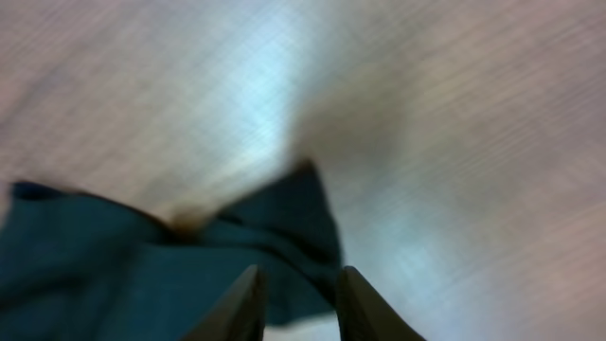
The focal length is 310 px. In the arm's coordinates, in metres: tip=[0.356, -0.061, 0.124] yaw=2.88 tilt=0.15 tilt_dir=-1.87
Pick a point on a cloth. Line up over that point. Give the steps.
Cloth: pixel (104, 279)
Where the gripper would land: (300, 167)
Gap right in the picture ≈ -0.156 m
Gap up in the picture ≈ -0.093 m
Picture right, in the arm's axes = (cos(yaw), sin(yaw)) = (cos(2.88), sin(2.88)) = (-0.966, 0.259)
Picture up, in the arm's axes = (-sin(yaw), cos(yaw)) = (-0.259, -0.966)
Move = gap right · picture right + gap up · picture up = -0.156 · (-0.966, 0.259) + (-0.093) · (-0.259, -0.966) = (0.175, 0.049) m
New position = tip + move = (0.356, -0.061) + (0.175, 0.049) = (0.531, -0.012) m
Length of the move = √(0.175² + 0.049²) = 0.182 m
Already lined up (within 0.02 m)? 0.182 ≥ 0.02, so no
